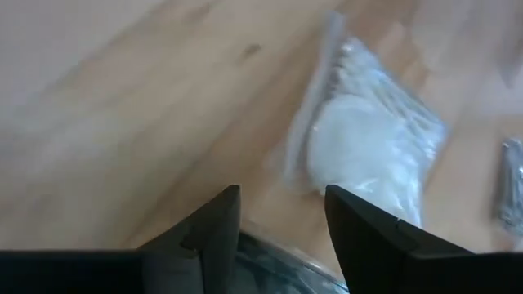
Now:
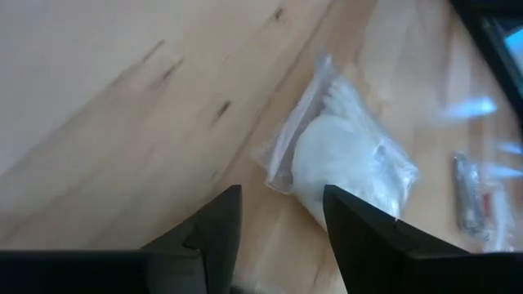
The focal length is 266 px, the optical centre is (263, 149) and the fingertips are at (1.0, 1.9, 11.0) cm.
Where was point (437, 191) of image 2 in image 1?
[477, 180]
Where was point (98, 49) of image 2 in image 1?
out of view
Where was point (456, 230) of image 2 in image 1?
[488, 221]
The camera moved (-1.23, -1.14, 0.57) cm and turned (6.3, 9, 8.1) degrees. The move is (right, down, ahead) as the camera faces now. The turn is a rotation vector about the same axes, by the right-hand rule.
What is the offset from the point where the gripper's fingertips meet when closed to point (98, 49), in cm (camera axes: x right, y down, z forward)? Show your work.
Match in image 1: out of view, so can't triangulate
Depth by eye ≈ 9.5 cm
Right of the camera = (x - centre x) · depth / focal length = (98 - 263) · 9.5 / 266 = -5.9 cm
Down from the camera = (y - centre y) · depth / focal length = (49 - 149) · 9.5 / 266 = -3.6 cm
From the fingertips = (right, down, depth) - fingertips = (-5.9, -3.6, 9.5) - (1.0, 1.9, 11.0) = (-6.9, -5.5, -1.5) cm
Between the fingers? no
